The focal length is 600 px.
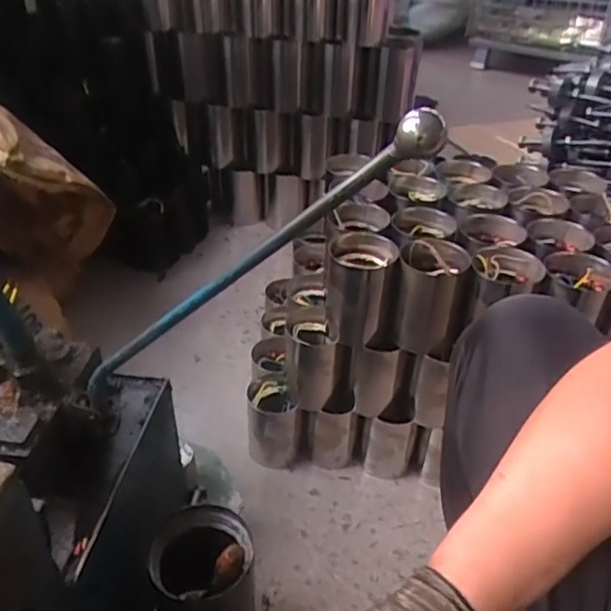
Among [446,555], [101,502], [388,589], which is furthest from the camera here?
[388,589]

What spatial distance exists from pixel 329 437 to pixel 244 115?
930 mm

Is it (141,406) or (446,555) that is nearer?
(446,555)

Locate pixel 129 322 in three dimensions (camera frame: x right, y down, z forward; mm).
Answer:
(-421, 41, 1446)

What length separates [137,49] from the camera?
4.654 ft

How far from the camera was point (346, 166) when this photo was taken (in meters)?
1.045

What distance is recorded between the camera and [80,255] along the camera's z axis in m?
1.117

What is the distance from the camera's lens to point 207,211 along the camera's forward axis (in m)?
1.602

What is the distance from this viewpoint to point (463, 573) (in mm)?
357

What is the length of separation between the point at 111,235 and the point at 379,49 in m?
0.761

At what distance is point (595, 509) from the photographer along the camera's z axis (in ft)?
1.221

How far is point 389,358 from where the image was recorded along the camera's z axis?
0.837 meters

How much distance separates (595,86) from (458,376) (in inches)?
49.07

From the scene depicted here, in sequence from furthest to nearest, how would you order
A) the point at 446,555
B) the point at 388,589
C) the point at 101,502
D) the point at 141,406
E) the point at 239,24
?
the point at 239,24 > the point at 388,589 > the point at 141,406 > the point at 101,502 > the point at 446,555

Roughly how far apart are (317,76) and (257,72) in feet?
0.497

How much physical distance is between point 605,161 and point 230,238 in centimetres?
98.5

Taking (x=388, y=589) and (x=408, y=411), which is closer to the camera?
(x=388, y=589)

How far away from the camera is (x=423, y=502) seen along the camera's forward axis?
93.5 centimetres

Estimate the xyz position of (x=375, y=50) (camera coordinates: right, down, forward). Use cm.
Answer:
(16.5, -60.4, 142.8)

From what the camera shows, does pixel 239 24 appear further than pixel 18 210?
Yes

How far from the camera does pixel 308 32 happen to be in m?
1.470

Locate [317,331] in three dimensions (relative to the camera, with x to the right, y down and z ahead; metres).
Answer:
(0.017, 0.040, 0.911)

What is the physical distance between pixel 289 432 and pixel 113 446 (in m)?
0.330
